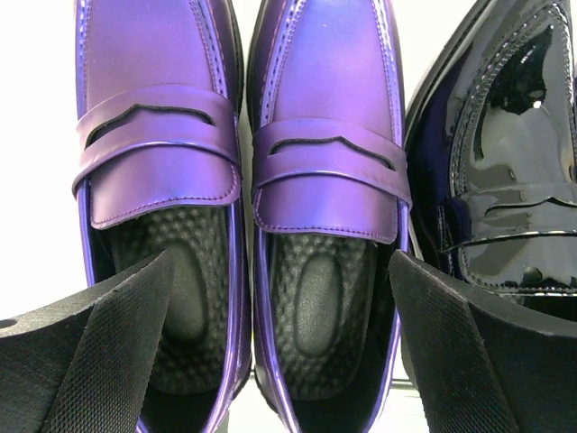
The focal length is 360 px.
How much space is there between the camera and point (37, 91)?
21.5 cm

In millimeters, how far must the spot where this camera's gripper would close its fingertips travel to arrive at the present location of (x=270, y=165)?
46

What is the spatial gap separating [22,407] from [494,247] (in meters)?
0.196

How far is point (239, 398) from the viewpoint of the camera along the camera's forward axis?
263mm

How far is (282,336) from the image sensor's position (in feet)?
0.744

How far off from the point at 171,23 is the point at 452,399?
0.615ft

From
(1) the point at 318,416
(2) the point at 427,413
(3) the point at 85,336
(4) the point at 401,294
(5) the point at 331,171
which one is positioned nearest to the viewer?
(3) the point at 85,336

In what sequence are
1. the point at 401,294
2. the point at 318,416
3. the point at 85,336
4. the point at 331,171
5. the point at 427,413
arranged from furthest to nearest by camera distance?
1. the point at 318,416
2. the point at 331,171
3. the point at 401,294
4. the point at 427,413
5. the point at 85,336

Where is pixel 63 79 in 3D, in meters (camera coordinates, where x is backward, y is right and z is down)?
(-0.215, -0.139, -0.085)

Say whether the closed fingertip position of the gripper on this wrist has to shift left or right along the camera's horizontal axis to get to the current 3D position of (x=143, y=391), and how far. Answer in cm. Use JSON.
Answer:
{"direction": "left", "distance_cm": 4.6}

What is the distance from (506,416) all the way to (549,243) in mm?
128

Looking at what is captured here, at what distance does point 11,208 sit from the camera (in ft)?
0.740

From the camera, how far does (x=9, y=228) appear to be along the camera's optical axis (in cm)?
22.8

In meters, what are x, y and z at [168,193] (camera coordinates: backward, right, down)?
(-0.145, -0.050, -0.010)

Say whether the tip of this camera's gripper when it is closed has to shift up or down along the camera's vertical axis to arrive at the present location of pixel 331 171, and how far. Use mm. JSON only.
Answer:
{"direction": "up", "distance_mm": 39}

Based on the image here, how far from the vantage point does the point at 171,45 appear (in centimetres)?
16.5

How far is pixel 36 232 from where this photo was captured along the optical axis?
9.04 inches

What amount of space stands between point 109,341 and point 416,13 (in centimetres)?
25.2

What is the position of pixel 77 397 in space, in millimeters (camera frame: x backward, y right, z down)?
(-81, -49, 41)

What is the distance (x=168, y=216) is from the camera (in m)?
0.209

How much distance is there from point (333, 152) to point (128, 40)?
111mm

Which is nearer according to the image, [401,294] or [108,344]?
[108,344]

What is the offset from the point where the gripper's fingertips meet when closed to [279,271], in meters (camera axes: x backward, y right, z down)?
(-0.069, -0.002, 0.014)

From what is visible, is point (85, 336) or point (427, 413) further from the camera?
point (427, 413)

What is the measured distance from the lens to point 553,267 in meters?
0.168

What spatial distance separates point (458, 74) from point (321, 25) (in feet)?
0.308

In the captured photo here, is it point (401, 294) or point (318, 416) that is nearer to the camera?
point (401, 294)
